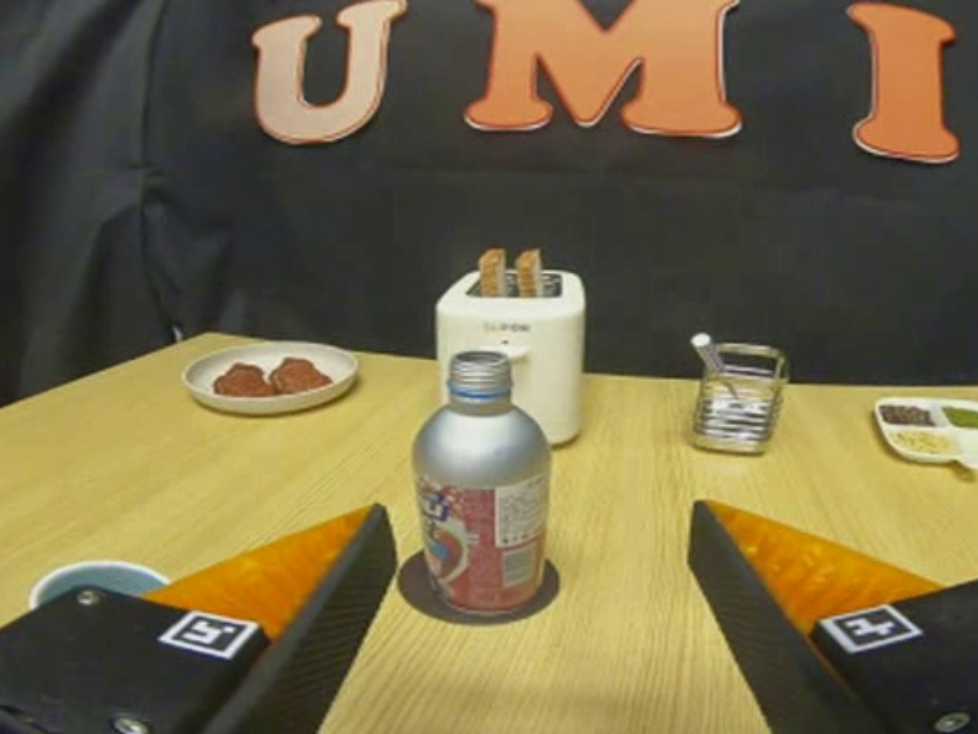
The physical width of the bottle located at <480, 447> comes out to 2.6 inches.
When the dark round coaster located at <416, 587> and the bottle located at <480, 447> are compared by camera distance, the farther is the dark round coaster.
